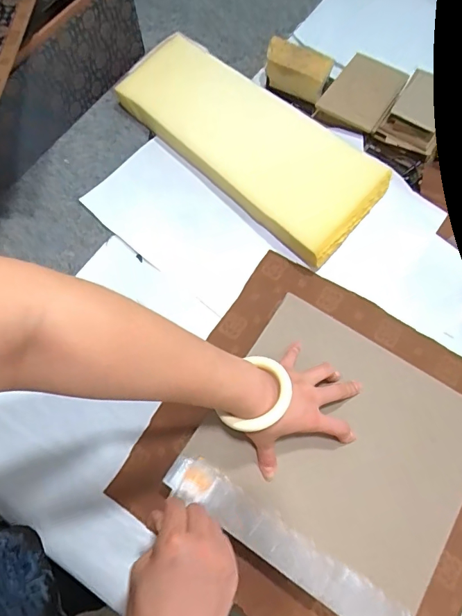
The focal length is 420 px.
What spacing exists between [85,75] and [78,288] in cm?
58.4

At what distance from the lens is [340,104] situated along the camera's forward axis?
0.698 m

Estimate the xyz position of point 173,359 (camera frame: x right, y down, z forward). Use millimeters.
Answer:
(-43, 39, 318)

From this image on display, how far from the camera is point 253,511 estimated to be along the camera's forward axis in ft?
1.590

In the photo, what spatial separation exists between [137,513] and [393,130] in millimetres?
672

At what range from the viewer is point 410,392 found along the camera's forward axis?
1.695 feet

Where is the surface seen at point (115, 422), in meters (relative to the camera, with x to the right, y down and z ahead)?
(-0.152, 0.150, 0.559)

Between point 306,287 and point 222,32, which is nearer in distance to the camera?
point 306,287

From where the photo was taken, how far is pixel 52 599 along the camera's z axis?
0.437 meters

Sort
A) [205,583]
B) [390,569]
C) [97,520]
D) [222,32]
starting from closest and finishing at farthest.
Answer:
1. [205,583]
2. [390,569]
3. [97,520]
4. [222,32]

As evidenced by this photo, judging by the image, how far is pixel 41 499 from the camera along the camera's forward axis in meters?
0.525

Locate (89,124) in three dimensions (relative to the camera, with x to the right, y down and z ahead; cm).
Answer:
(-24.6, -32.0, 73.9)

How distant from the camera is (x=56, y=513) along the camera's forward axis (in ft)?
1.705

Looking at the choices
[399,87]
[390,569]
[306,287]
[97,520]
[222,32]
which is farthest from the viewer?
[222,32]

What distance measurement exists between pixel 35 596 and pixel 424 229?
660 mm

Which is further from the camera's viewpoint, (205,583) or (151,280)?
(151,280)

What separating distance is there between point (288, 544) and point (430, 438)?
206 millimetres

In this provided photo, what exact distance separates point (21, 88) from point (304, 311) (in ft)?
1.728

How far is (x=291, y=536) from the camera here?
47.7cm

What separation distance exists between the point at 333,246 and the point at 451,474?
32.3 centimetres

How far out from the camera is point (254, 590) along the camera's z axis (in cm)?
48.5

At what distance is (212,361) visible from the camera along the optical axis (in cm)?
35.8

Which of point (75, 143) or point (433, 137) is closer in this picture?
point (433, 137)
